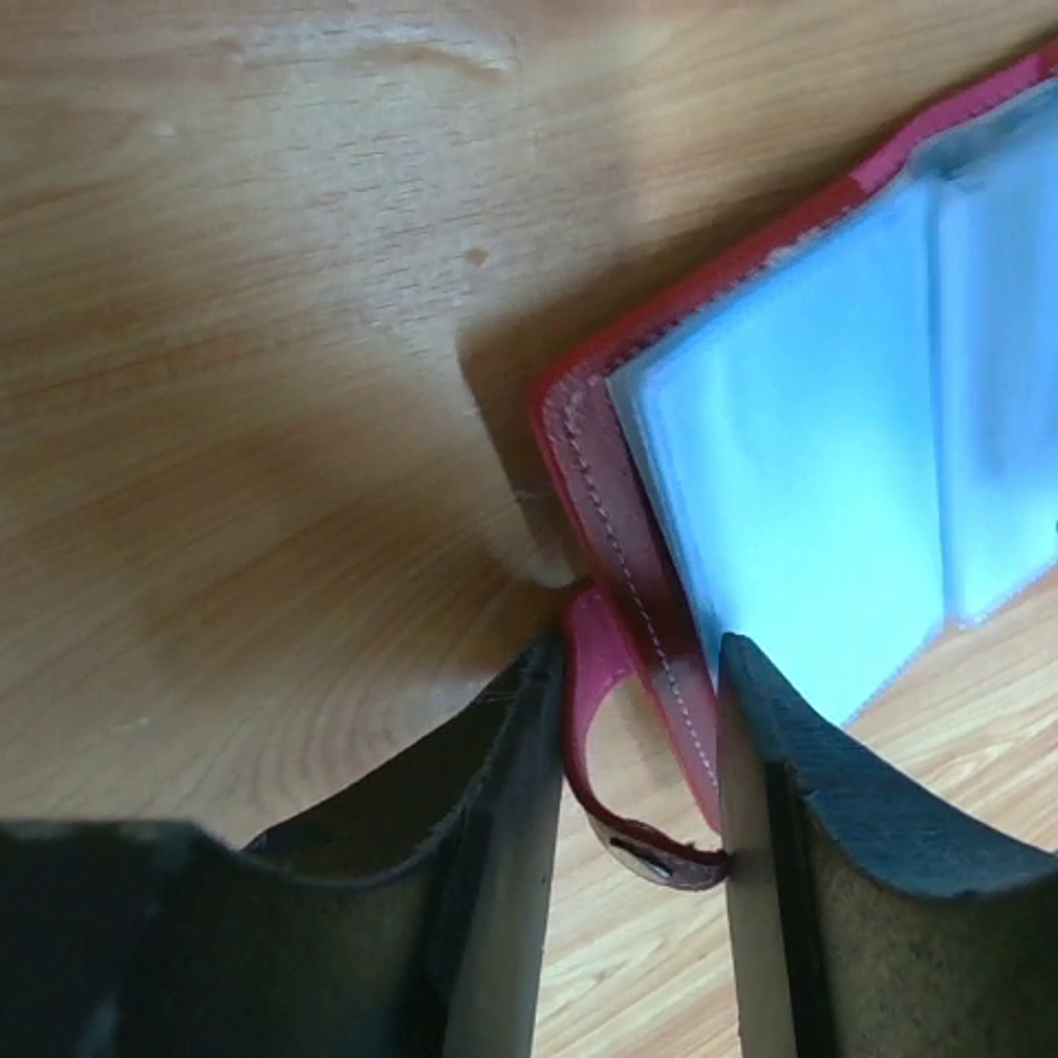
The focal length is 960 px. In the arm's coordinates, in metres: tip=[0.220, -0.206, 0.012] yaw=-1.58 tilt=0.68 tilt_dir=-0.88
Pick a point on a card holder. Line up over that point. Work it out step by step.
Card holder: at (827, 430)
Where the gripper would land: (636, 648)
Gap right in the picture ≈ 0.032 m
Gap up in the picture ≈ 0.032 m
Picture right, in the arm's axes = (cos(yaw), sin(yaw)) = (cos(-1.58), sin(-1.58)) = (-0.009, -1.000)
Picture up, in the arm's axes = (-sin(yaw), cos(yaw)) = (1.000, -0.009)
Move = gap right × picture right + gap up × picture up = 0.032 × (-0.009, -1.000) + 0.032 × (1.000, -0.009) = (0.032, -0.032) m
Target = tip + move = (0.220, -0.206) + (0.032, -0.032) = (0.252, -0.238) m
Length of the move = √(0.032² + (-0.032)²) = 0.045 m
Lined up before the move (within 0.02 m)? 0.045 ≥ 0.02, so no
